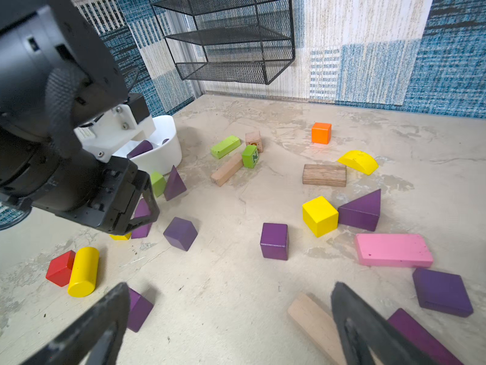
Relative to the end effector, the yellow wooden cube at <320, 214> falls on the right.
Relative to the end effector, the pink bar at <383, 250> falls on the right.
The estimated depth of the yellow wooden cube at <320, 214> from the camera is 24.4 cm.
Moving straight along its axis, the tool tip reaches the level of the pink bar at <383, 250> after 10.0 cm.
